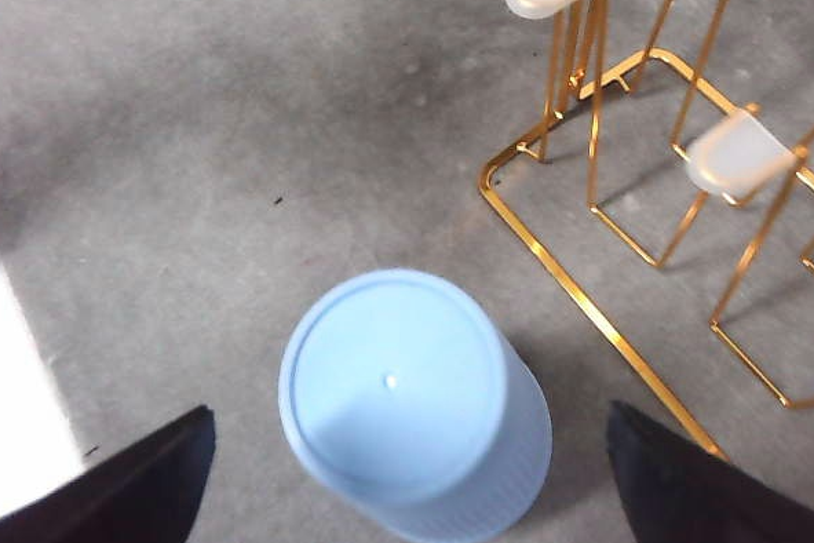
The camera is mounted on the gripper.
Input: whats the distance gripper tips -> the blue ribbed cup
(a) 1.5 inches (b) 1.0 inches
Output: a
